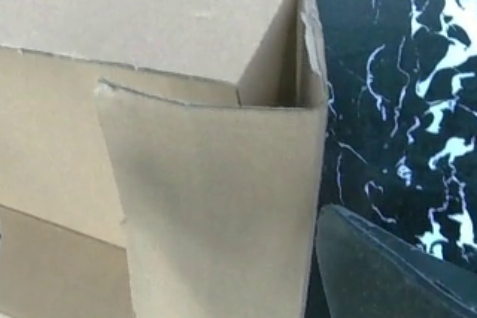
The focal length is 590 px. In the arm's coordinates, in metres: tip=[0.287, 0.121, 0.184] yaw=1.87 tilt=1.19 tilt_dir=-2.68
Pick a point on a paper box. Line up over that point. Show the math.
Paper box: pixel (128, 102)
Spot straight below the gripper: (184, 228)
Offset right in the picture ≈ -0.002 m
Offset up in the picture ≈ 0.027 m
Picture right, in the arm's axes = (cos(yaw), sin(yaw)) = (cos(1.87), sin(1.87)) = (-0.295, 0.956)
Picture up, in the arm's axes = (-sin(yaw), cos(yaw)) = (-0.956, -0.295)
Move = offset right × picture right + offset up × picture up = -0.002 × (-0.295, 0.956) + 0.027 × (-0.956, -0.295) = (-0.025, -0.010) m
Target = tip + move = (0.287, 0.121) + (-0.025, -0.010) = (0.262, 0.111) m
Length of the move = √((-0.025)² + (-0.010)²) = 0.027 m
Lined up to begin with (within 0.02 m)? 0.027 ≥ 0.02, so no
